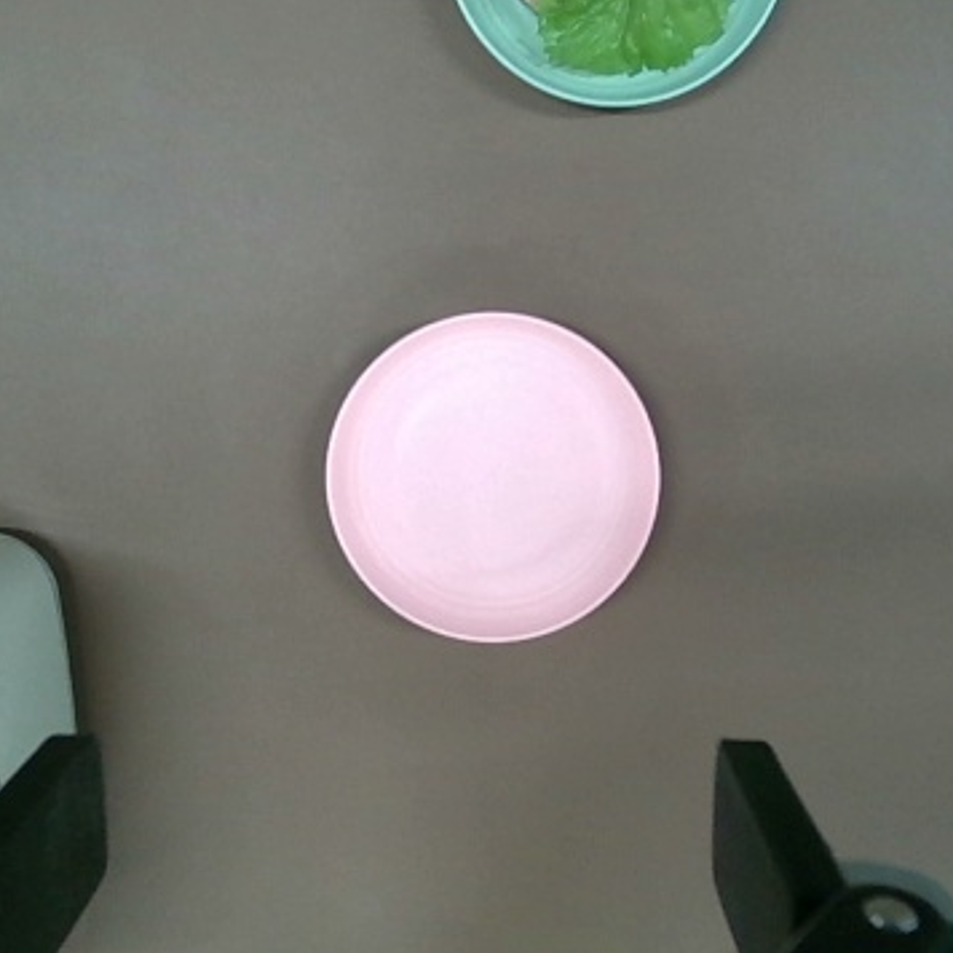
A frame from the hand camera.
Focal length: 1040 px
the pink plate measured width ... 201 millimetres
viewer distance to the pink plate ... 639 millimetres
